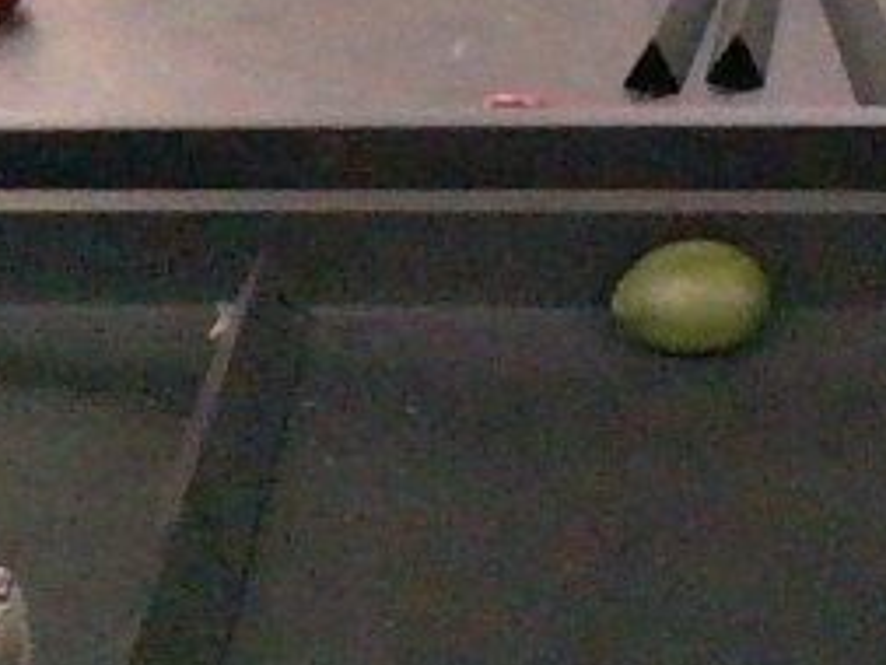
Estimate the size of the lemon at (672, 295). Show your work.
Physical size ≈ 9.0 cm
Opposite edges: (614, 295), (768, 295)
Size in the image = 768 − 614 = 154 px
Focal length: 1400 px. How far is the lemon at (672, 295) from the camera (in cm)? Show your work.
Depth = focal length × physical size / size in the image = 1400 × 9.0 / 154 = 81.8 cm
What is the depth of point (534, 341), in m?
0.849
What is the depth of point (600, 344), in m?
0.844
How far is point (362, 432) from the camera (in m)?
0.781
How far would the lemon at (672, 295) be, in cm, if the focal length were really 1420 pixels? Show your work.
Depth = focal length × physical size / size in the image = 1420 × 9.0 / 154 = 83.0 cm
